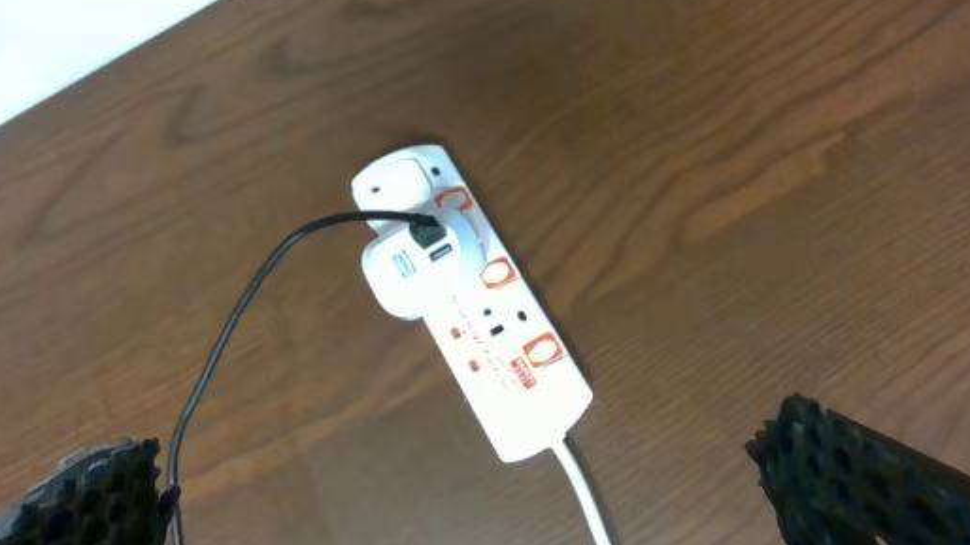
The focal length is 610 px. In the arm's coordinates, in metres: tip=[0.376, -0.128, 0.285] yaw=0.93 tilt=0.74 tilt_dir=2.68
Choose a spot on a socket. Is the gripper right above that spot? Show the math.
Socket: pixel (489, 332)
Going straight down, the gripper lands at: (512, 449)
Gap right in the image ≈ -0.012 m
Gap up in the image ≈ 0.067 m
Image right, in the arm's axes = (cos(yaw), sin(yaw)) = (cos(0.93), sin(0.93)) = (0.598, 0.802)
Image up, in the arm's axes = (-sin(yaw), cos(yaw)) = (-0.802, 0.598)
Move = gap right × image right + gap up × image up = -0.012 × (0.598, 0.802) + 0.067 × (-0.802, 0.598) = (-0.061, 0.030) m
New position = tip + move = (0.376, -0.128) + (-0.061, 0.030) = (0.315, -0.098) m
Distance to move = √((-0.061)² + 0.030²) = 0.068 m
Lined up (within 0.02 m)? 0.068 ≥ 0.02, so no
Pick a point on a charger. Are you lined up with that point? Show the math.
Charger: pixel (233, 323)
Going straight down, the gripper lands at: (512, 449)
Gap right in the image ≈ -0.189 m
Gap up in the image ≈ 0.079 m
Image right, in the arm's axes = (cos(yaw), sin(yaw)) = (cos(0.93), sin(0.93)) = (0.598, 0.802)
Image up, in the arm's axes = (-sin(yaw), cos(yaw)) = (-0.802, 0.598)
Move = gap right × image right + gap up × image up = -0.189 × (0.598, 0.802) + 0.079 × (-0.802, 0.598) = (-0.176, -0.104) m
New position = tip + move = (0.376, -0.128) + (-0.176, -0.104) = (0.200, -0.232) m
Distance to move = √((-0.176)² + (-0.104)²) = 0.204 m
Lined up (within 0.02 m)? 0.204 ≥ 0.02, so no
